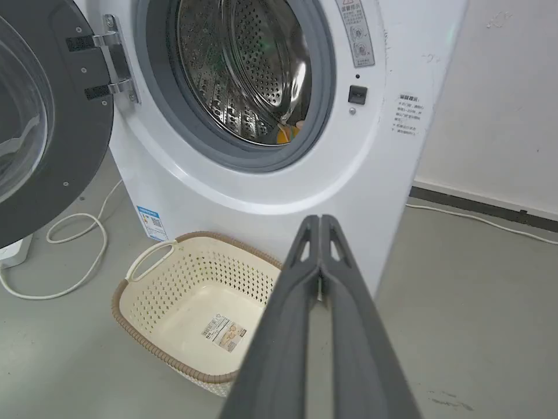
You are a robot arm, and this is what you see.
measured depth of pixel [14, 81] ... 39.9 centimetres
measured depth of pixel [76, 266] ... 79.4 centimetres
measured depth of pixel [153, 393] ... 54.3 centimetres
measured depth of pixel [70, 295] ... 72.3 centimetres
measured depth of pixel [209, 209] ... 61.6 centimetres
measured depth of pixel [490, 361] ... 53.6 centimetres
